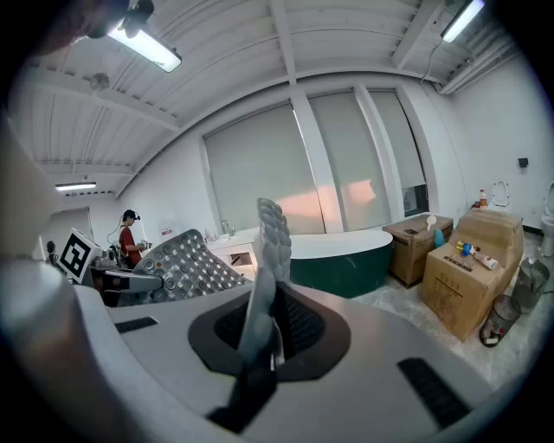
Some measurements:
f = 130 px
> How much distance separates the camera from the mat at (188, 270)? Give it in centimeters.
24
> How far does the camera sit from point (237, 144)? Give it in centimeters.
185
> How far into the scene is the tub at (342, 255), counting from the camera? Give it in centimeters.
96
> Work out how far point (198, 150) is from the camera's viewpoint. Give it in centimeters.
180
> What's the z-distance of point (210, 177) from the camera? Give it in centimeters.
199
